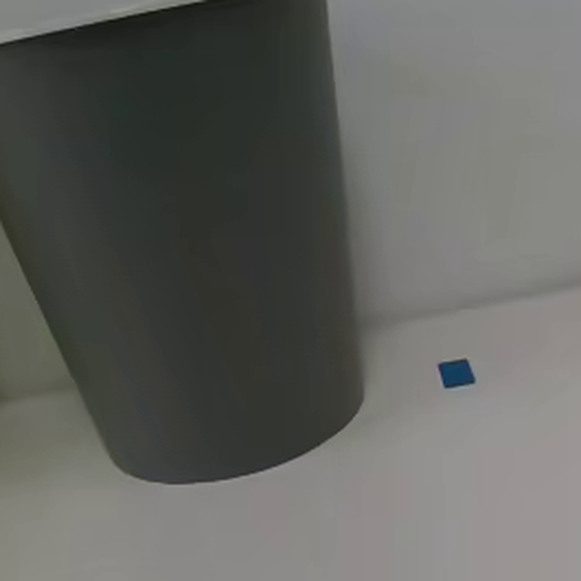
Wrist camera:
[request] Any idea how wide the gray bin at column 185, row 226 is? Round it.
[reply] Probably around 16 cm.
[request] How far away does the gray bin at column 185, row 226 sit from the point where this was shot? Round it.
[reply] 39 cm.
